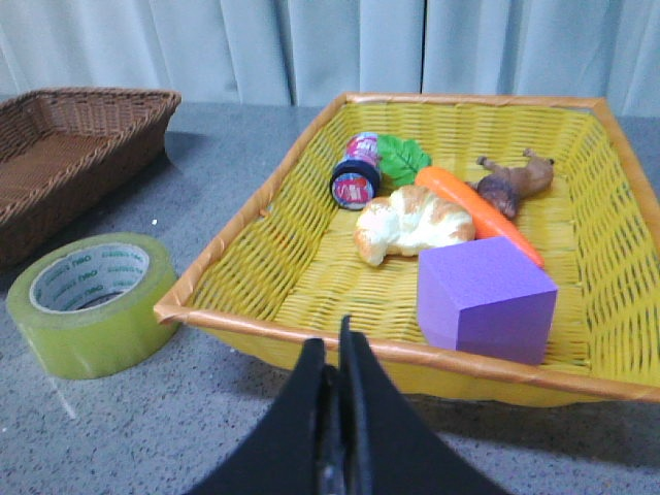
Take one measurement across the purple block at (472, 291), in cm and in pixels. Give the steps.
True size ≈ 8.0 cm
Edges: (418, 282), (554, 307)
Apparent size = √((554 - 418)² + (307 - 282)²) = 138 px
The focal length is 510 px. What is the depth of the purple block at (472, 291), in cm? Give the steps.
Depth = focal length × true size / apparent size = 510 × 8.0 / 138 = 29.6 cm
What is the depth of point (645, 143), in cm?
60.3
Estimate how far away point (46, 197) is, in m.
0.455
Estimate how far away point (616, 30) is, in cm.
62.5
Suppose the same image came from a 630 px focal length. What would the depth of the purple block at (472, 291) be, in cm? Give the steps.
Depth = focal length × true size / apparent size = 630 × 8.0 / 138 = 36.5 cm
